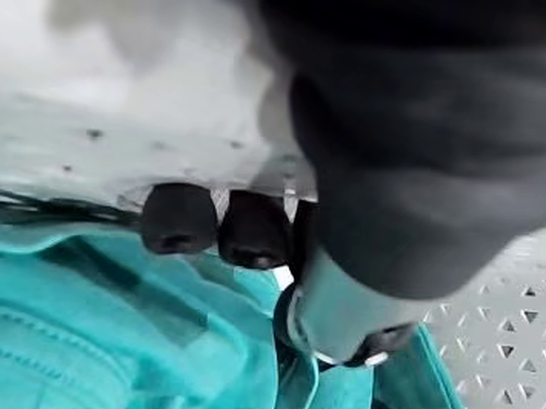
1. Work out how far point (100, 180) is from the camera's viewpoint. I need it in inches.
3.9 in
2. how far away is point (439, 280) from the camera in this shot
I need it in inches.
2.8 in
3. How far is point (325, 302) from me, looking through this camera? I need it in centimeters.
8.7 cm
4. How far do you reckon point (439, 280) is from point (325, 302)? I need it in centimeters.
2.2 cm
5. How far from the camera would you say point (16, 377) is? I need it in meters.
0.097 m
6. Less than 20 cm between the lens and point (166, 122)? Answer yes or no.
Yes
